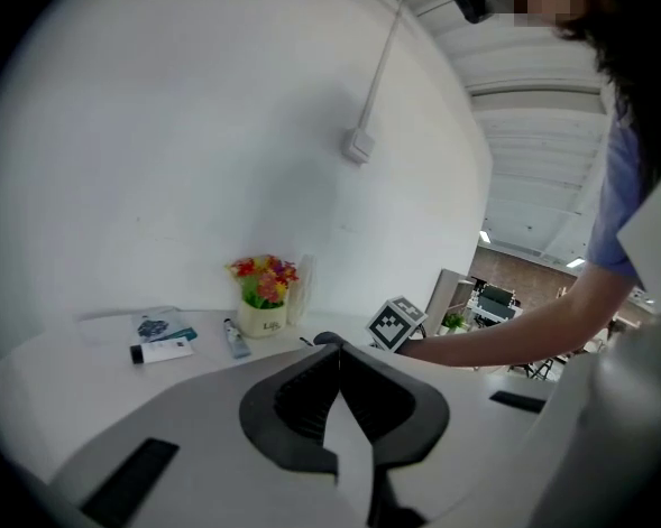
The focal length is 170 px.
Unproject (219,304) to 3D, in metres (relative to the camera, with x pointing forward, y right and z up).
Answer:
(0.416, -0.305, -0.112)

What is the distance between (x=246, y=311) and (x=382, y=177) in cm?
62.0

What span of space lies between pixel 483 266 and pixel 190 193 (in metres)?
6.211

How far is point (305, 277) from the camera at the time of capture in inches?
17.51

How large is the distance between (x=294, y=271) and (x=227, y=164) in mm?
308

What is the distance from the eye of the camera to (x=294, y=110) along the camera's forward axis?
35.8 centimetres

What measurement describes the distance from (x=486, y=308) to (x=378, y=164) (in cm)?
371.5

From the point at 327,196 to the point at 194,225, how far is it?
0.365 meters

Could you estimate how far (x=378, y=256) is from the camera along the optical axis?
0.691m

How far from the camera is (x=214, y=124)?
28.2cm

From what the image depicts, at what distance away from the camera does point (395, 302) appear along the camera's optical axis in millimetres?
268

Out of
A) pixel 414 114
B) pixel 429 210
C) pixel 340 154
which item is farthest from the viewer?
pixel 429 210

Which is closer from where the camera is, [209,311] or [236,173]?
[236,173]

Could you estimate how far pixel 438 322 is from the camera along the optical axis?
109.0 centimetres

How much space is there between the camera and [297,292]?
1.467 feet

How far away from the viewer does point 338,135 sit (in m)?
0.442

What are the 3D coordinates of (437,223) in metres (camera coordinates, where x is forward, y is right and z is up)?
(0.889, 0.632, 0.239)

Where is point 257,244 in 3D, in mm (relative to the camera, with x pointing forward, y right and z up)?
(430, -193, 50)

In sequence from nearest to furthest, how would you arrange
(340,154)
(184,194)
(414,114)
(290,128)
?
(184,194) < (290,128) < (340,154) < (414,114)

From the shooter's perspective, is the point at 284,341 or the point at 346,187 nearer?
the point at 284,341

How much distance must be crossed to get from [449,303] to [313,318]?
1037mm

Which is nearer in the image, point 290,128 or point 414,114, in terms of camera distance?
point 290,128

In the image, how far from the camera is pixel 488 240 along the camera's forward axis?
11.474 feet
